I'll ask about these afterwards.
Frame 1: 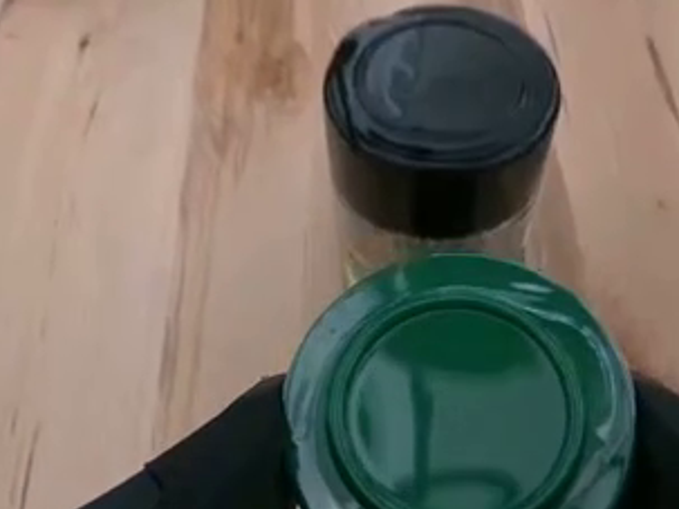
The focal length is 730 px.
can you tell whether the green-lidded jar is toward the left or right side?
right
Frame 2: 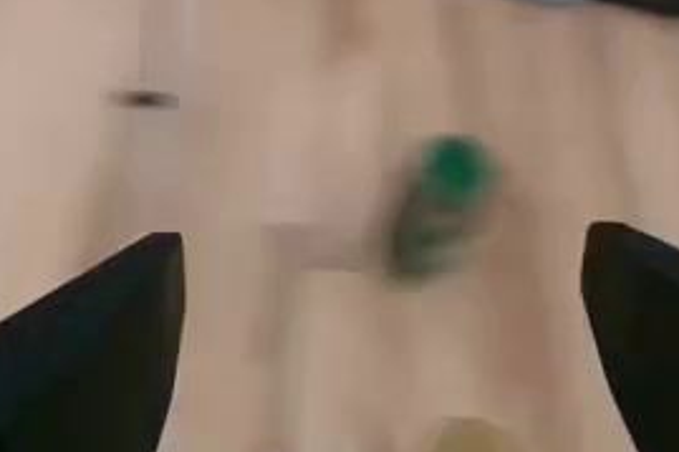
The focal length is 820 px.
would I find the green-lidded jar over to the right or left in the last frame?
right
